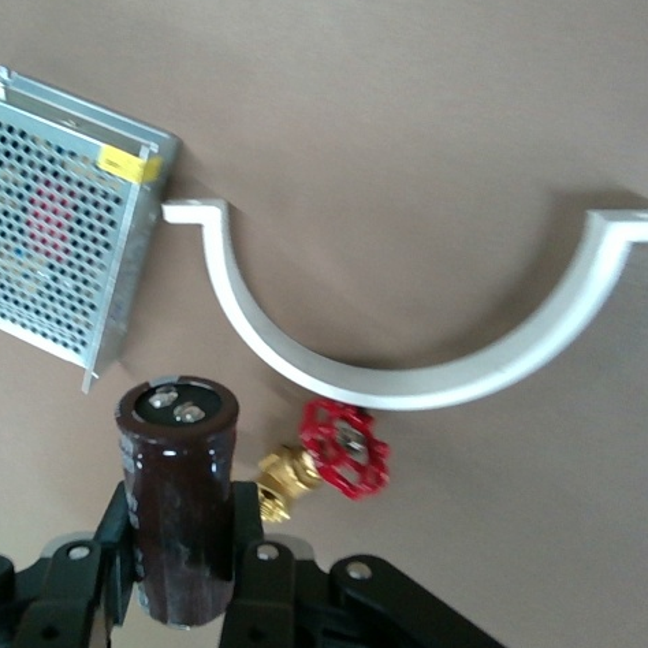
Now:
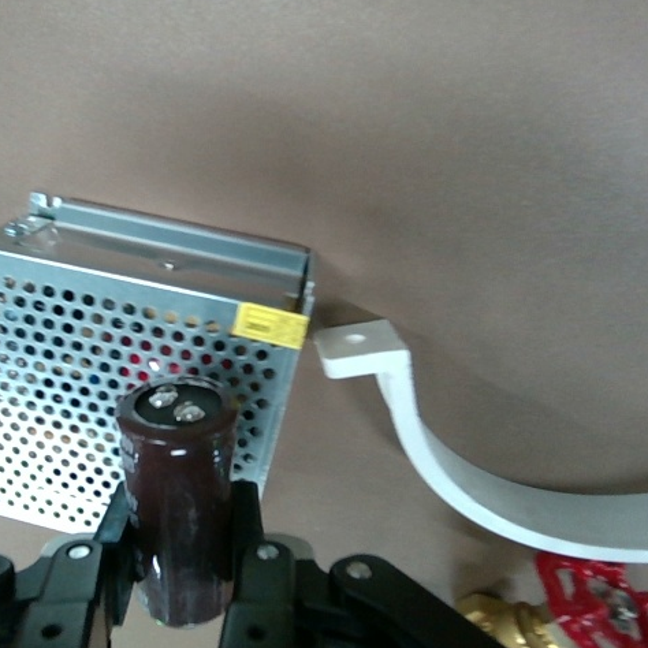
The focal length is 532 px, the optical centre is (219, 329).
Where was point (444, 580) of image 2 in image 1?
[257, 431]
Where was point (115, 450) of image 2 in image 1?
[17, 252]
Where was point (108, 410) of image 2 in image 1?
[16, 219]
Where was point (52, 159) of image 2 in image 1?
[15, 43]
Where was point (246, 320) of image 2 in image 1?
[106, 157]
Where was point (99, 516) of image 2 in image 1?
[1, 308]
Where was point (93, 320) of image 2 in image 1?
[12, 145]
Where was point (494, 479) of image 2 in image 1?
[293, 343]
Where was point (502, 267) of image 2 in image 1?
[302, 170]
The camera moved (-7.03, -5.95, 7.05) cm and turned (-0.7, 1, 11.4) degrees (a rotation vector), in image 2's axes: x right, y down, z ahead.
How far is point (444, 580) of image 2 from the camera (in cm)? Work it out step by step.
Same point in image 1: (257, 431)
Lens distortion: small
Corrected for the turn = (257, 431) rotated by (0.7, -1, -11.4) degrees = (266, 416)
Shift in x = 266 - 444 = -178 px
Pixels from centre = 266 - 219 = 47 px
Depth = (focal length * move right - pixels from centre * move ahead) / shift = (532 * (-7.03) - 47 * 7.05) / (-178) = (-3739.96 - 331.35) / (-178) = -4071.31 / (-178) = 22.9 cm
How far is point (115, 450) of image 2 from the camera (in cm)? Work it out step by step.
Same point in image 1: (17, 252)
Lens distortion: small
Corrected for the turn = (17, 252) rotated by (0.7, -1, -11.4) degrees = (-6, 288)
Shift in y = 288 - 450 = -162 px
Pixels from centre = 288 - 329 = -41 px
Depth = (focal length * move down - pixels from centre * move ahead) / shift = (532 * (-5.95) - (-41) * 7.05) / (-162) = (-3165.4 - (-289.05)) / (-162) = -2876.35 / (-162) = 17.8 cm
